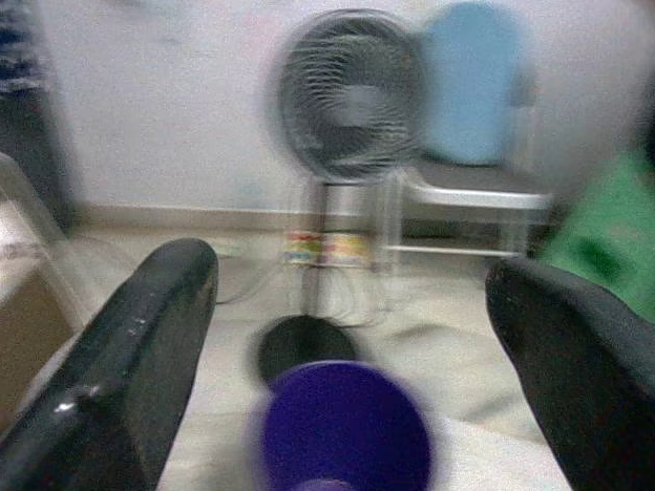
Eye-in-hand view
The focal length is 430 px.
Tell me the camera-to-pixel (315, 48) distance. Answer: Roughly 586 millimeters.
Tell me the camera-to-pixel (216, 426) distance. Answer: Roughly 871 millimeters.
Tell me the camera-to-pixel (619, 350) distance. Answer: Roughly 61 millimeters.
